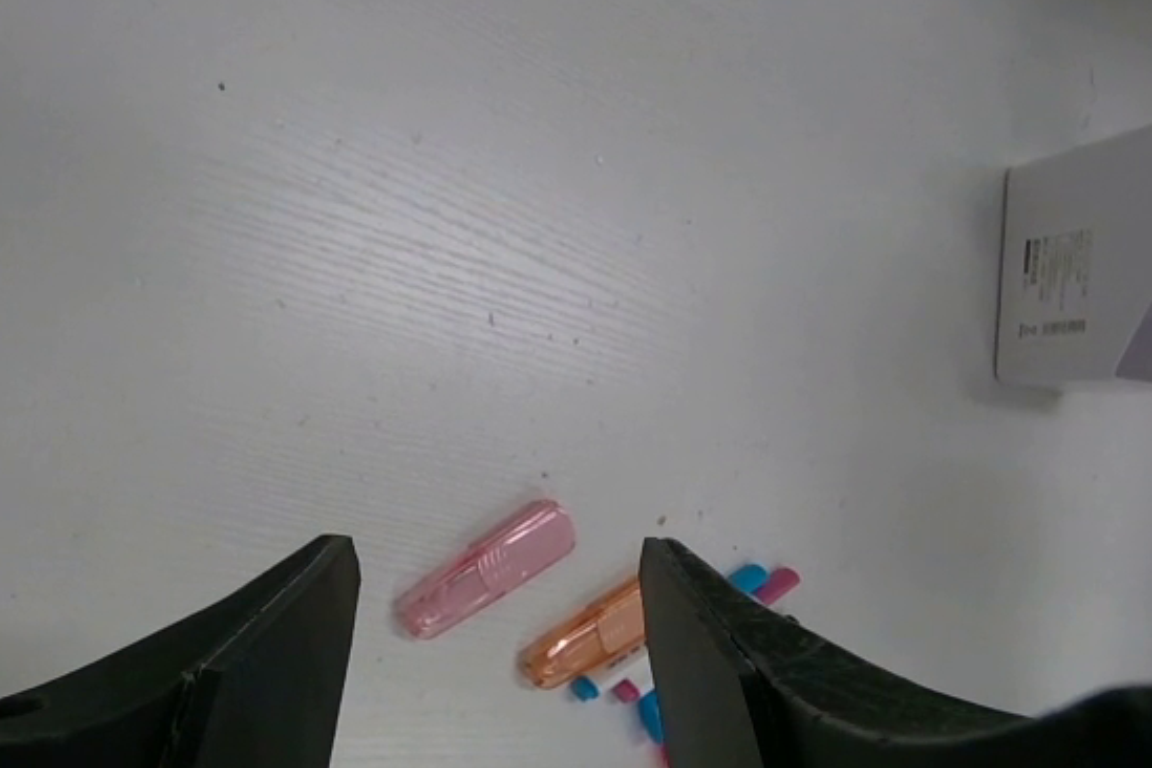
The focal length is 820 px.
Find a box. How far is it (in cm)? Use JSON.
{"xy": [1098, 217], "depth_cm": 47.6}
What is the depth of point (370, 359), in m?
0.329
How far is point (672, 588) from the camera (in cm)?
11.8
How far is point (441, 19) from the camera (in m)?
0.336
